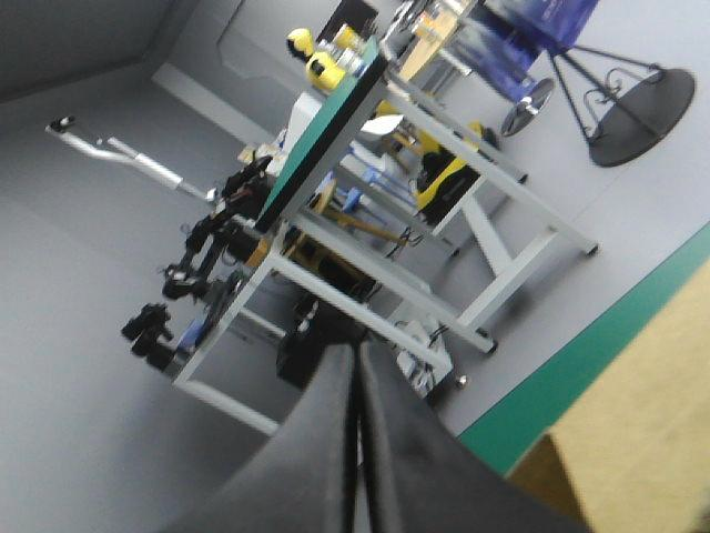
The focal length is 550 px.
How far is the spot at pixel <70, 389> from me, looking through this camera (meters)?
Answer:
The range from the camera to the spot at pixel <70, 389> is 2.569 meters.
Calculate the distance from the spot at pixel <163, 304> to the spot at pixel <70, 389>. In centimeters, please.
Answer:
The direct distance between the spot at pixel <163, 304> and the spot at pixel <70, 389> works out to 69.8 centimeters.
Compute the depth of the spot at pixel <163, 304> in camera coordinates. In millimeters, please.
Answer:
The estimated depth of the spot at pixel <163, 304> from the camera is 2333 millimeters.
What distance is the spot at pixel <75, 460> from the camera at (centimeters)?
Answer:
Along the camera's viewing axis, the spot at pixel <75, 460> is 234.1 centimeters out.
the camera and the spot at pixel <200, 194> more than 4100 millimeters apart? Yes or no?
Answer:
No
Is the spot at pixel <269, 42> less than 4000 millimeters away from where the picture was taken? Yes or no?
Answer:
No
